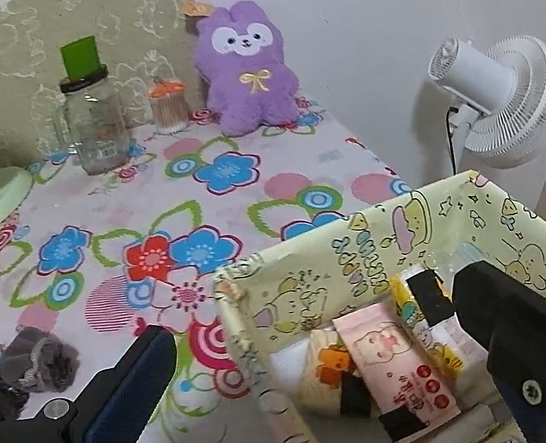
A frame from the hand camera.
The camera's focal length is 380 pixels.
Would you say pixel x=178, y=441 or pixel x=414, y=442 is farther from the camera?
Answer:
pixel x=178, y=441
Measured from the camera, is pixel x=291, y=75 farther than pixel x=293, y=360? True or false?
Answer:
true
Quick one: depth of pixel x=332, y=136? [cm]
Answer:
about 50.2 cm
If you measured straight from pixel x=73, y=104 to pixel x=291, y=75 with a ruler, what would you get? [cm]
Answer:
about 31.2 cm
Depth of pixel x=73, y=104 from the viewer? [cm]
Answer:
about 43.3 cm
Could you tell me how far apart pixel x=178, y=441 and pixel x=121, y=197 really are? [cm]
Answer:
about 31.1 cm
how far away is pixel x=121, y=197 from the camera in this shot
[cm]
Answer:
about 44.5 cm
